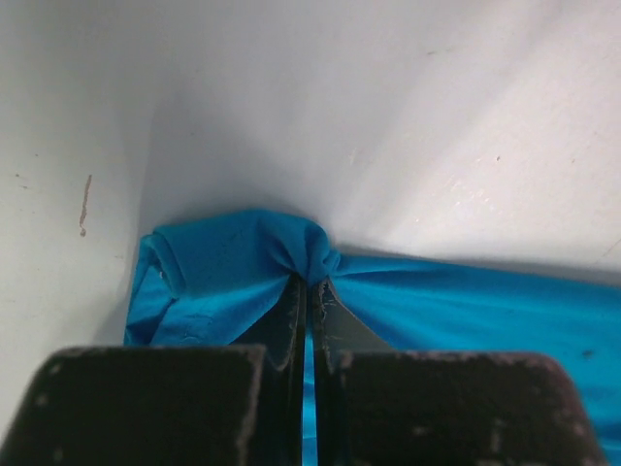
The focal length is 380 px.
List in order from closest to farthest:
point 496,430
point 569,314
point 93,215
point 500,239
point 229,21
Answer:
point 496,430 < point 229,21 < point 93,215 < point 500,239 < point 569,314

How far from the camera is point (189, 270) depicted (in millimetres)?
131

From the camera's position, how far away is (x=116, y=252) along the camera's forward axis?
13.5 centimetres

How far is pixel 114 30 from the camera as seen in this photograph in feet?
0.302

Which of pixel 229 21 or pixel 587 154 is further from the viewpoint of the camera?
pixel 587 154

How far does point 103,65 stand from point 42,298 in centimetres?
10.1

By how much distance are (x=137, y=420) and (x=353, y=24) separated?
96 millimetres

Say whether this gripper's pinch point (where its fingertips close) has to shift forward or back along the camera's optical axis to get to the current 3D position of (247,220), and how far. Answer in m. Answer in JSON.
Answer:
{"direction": "back", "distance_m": 0.021}

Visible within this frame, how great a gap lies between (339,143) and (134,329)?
0.106 m

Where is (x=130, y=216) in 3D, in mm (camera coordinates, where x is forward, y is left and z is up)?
(126, 60, 2)

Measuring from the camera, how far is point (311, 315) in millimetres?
101

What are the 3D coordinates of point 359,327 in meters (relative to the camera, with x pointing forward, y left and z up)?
(0.090, -0.011, -0.025)

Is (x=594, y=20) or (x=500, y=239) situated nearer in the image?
(x=594, y=20)

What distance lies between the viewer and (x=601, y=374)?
8.39 inches

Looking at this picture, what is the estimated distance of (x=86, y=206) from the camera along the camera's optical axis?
0.400 feet

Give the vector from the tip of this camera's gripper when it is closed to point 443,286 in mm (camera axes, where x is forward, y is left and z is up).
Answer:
(5, -56, -9)

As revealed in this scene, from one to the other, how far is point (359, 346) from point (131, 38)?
3.56 inches

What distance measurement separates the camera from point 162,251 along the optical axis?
0.128m

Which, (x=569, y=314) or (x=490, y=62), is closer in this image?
(x=490, y=62)

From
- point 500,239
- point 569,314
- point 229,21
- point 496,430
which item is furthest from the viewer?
point 569,314

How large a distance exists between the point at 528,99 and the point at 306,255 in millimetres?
85

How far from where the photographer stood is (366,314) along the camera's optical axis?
15.7 cm

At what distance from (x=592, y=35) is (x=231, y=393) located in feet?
0.416

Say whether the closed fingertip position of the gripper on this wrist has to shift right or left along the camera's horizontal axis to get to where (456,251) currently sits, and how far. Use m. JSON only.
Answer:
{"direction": "right", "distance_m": 0.060}

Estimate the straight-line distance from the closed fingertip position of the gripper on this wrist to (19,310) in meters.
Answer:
0.117

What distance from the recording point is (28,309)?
150 mm

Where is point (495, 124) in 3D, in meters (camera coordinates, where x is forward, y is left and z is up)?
(0.116, -0.057, 0.030)
